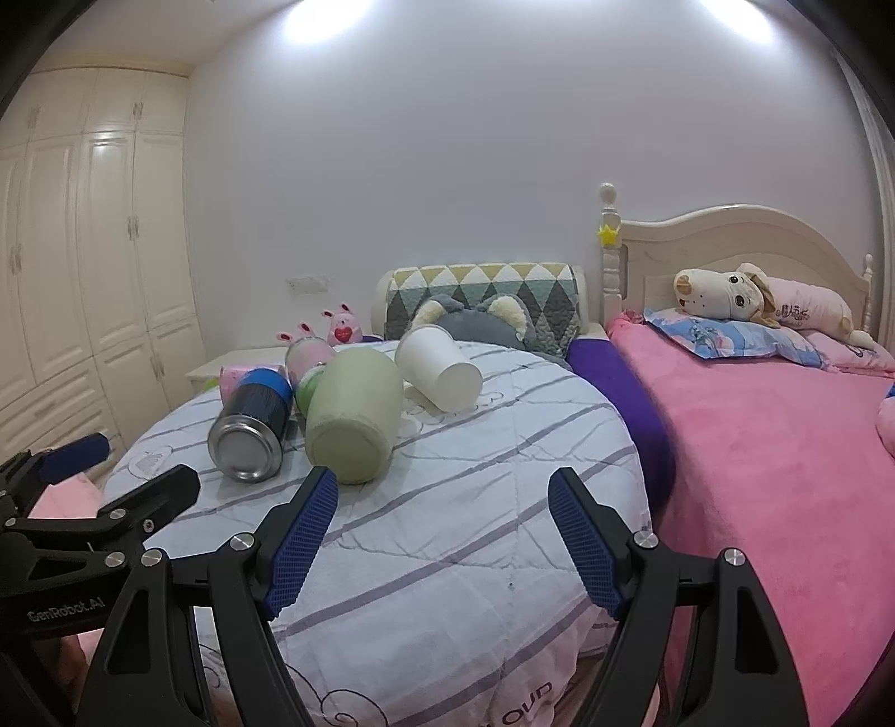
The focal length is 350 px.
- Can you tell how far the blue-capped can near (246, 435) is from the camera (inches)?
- 9.1 in
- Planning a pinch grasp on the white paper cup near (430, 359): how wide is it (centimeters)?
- 5.5 cm
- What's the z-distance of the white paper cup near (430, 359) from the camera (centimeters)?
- 33.1 cm
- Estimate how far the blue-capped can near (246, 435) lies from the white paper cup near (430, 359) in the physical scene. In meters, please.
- 0.180 m
